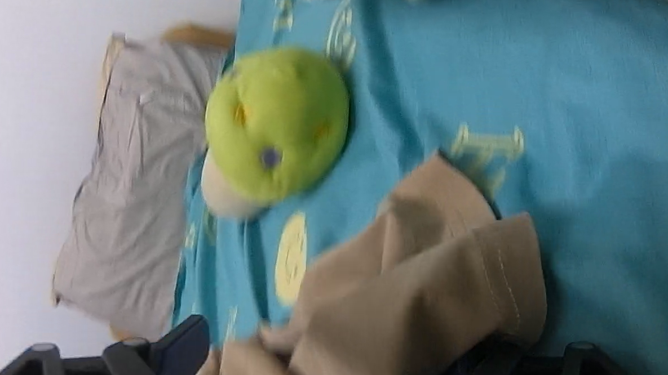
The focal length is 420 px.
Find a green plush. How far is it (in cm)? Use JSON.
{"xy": [276, 133], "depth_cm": 27.5}
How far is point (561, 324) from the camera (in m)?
0.10
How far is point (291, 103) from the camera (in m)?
0.27
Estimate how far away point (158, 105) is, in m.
0.80
